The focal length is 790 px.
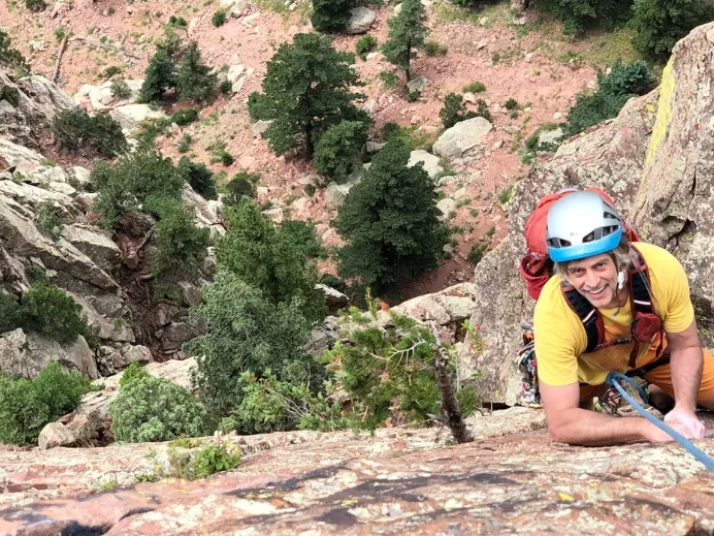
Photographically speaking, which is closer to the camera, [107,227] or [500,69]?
[107,227]

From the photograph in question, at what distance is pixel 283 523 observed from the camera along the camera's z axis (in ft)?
12.6

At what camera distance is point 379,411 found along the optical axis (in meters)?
7.07

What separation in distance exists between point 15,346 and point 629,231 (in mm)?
24936

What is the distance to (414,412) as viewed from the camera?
701 cm

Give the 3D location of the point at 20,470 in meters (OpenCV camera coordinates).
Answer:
(-3.38, 2.04, 8.52)

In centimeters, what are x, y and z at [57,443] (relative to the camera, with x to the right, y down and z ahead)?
(-613, 361, 1728)

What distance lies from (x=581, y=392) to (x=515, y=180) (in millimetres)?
33563

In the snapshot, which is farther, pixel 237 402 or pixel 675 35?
pixel 675 35

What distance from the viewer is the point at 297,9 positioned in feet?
178

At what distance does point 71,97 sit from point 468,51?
26.0m

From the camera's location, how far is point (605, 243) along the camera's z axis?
4840 millimetres

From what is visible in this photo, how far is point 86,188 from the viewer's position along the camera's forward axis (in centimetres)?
3819

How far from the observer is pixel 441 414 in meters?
7.05

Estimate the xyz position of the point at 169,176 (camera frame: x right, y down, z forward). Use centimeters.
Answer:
(-849, -422, 3750)

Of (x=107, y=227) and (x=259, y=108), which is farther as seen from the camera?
(x=259, y=108)

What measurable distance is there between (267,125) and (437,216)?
14809 millimetres

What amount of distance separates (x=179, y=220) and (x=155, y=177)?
15.2 feet

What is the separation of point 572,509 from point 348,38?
165 feet

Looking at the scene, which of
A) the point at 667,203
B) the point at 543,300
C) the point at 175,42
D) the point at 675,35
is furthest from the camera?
the point at 175,42

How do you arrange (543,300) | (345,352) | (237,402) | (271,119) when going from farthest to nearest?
(271,119) > (237,402) > (345,352) > (543,300)

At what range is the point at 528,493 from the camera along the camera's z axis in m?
4.00

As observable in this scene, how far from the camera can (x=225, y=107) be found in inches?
2044
